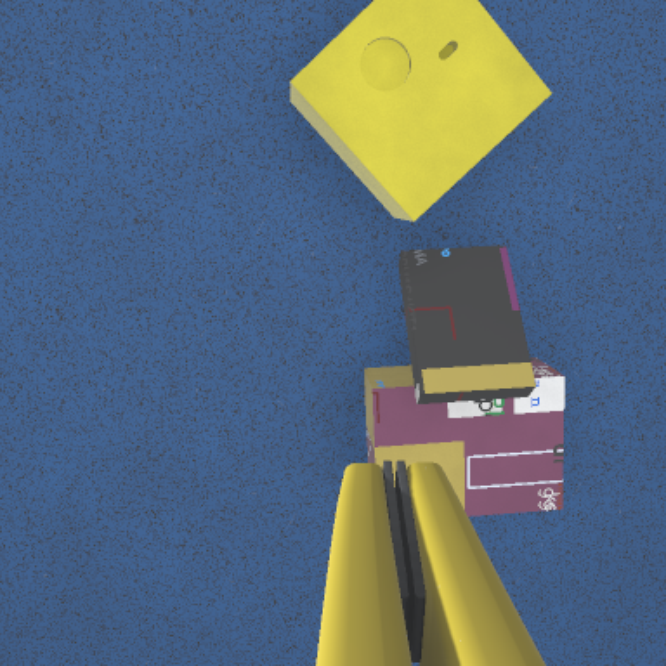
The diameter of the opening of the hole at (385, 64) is 0.024 m.
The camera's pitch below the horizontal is 78 degrees.
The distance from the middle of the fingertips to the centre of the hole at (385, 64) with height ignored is 0.112 m.
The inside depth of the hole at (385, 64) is 0.004 m.
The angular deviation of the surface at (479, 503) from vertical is 90 degrees.
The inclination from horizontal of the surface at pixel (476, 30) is 0 degrees.
